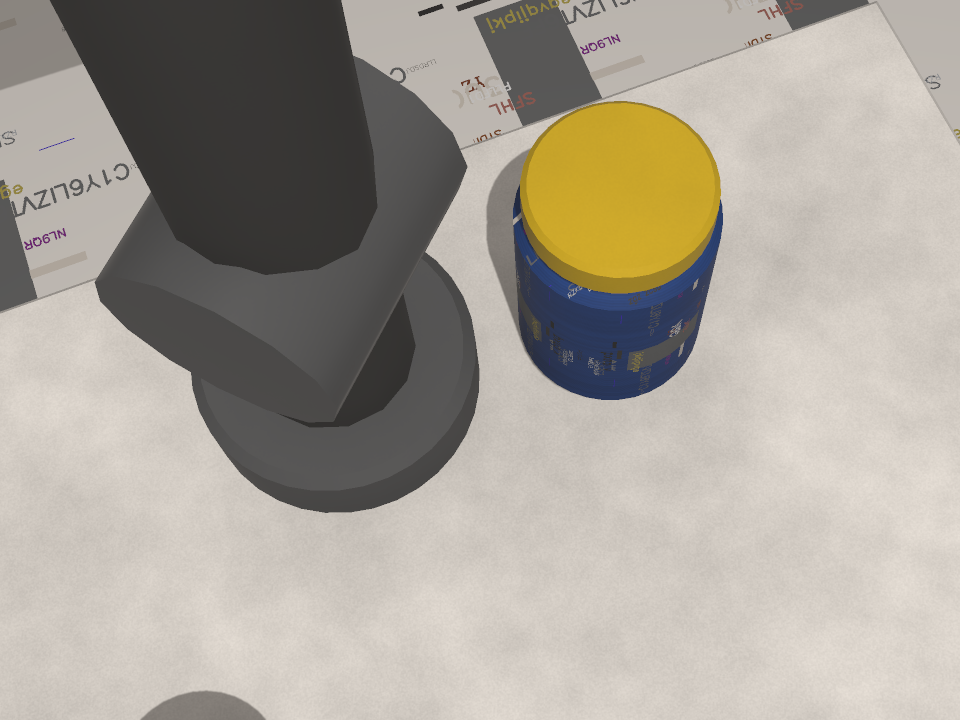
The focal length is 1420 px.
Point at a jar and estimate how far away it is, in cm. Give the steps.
Pixel: (615, 247)
Edge pixels: (515, 250), (717, 250)
Size in the image = 717 - 515 = 202 px
Physical size ≈ 6.2 cm
Distance from the camera = focal length × physical size / size in the image = 1420 × 6.2 / 202 = 43.6 cm
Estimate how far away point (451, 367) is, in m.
0.482
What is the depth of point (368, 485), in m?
0.473
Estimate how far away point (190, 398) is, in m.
0.520
